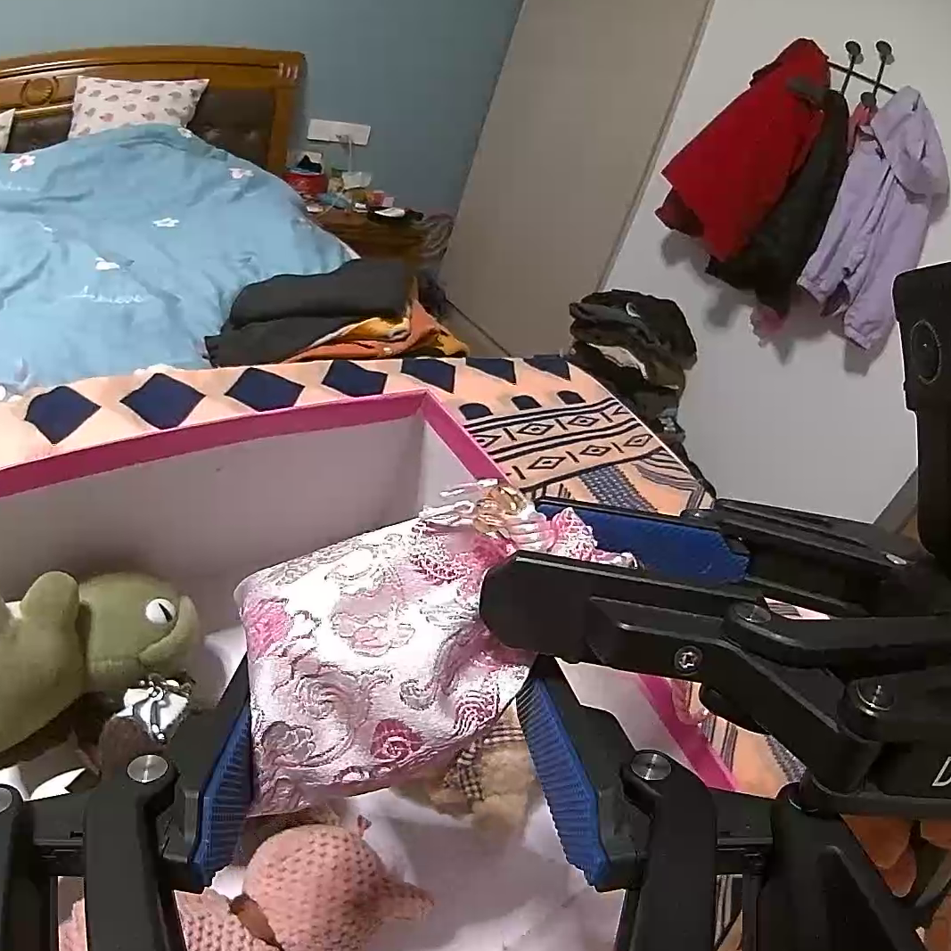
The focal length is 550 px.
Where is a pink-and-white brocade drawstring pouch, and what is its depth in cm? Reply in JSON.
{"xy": [381, 661], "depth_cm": 9.8}
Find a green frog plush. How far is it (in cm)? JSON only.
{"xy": [52, 652], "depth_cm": 16.6}
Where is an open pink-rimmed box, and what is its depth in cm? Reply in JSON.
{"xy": [114, 474], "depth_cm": 19.4}
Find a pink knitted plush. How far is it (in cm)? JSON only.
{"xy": [301, 911], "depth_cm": 14.1}
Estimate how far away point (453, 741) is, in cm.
9.9
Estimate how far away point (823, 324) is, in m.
1.035
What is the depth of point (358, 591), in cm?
10.7
